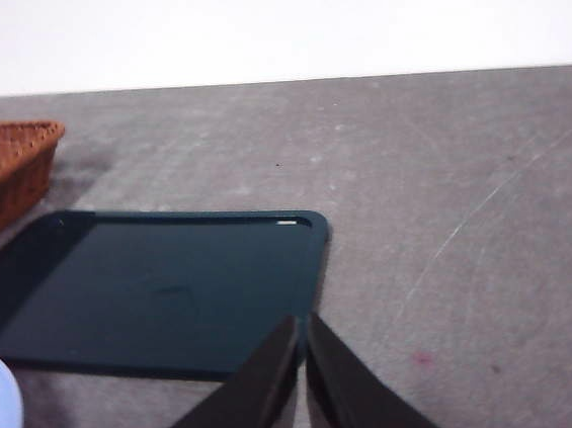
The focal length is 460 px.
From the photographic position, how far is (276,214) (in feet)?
1.30

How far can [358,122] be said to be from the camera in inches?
22.24

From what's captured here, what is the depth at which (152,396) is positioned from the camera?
0.26 m

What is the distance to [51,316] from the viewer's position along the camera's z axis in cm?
32.2

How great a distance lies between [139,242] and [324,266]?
161 mm

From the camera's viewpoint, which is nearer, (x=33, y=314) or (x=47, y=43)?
(x=33, y=314)

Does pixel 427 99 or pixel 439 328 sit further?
pixel 427 99

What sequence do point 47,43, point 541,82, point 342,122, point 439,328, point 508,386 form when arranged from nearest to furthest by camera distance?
point 508,386 → point 439,328 → point 342,122 → point 541,82 → point 47,43

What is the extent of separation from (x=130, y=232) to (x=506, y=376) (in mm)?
310

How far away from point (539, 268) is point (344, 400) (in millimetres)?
283

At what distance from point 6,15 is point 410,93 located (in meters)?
0.66

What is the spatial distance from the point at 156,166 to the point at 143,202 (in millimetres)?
81

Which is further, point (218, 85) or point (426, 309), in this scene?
point (218, 85)

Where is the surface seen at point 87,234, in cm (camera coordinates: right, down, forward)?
(-17.4, 1.8, 40.9)

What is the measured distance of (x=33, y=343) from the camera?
30.1 cm

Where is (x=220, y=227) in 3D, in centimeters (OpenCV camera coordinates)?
(-5.7, 1.1, 39.4)

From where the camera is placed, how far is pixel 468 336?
0.27m

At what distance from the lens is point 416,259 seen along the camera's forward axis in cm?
33.1

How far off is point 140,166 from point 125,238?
0.15m

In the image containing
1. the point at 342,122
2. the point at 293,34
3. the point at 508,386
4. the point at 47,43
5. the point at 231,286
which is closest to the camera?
the point at 508,386

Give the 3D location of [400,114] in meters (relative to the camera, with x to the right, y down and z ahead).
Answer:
(0.144, -0.125, 0.573)

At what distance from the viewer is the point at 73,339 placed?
0.984ft

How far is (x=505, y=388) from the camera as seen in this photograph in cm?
23.5
